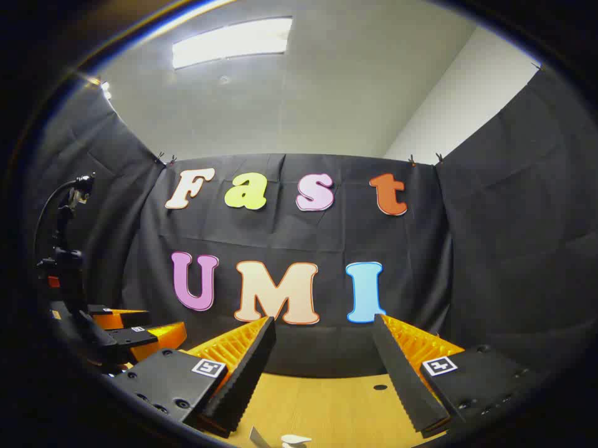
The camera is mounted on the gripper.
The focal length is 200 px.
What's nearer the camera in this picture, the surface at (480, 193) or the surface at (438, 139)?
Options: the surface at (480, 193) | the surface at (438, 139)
the surface at (480, 193)
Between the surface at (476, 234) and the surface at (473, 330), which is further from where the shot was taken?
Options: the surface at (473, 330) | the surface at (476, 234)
the surface at (476, 234)
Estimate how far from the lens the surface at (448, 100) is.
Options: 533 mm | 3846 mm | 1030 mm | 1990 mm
1030 mm
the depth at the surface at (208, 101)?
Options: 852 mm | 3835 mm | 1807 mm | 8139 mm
1807 mm
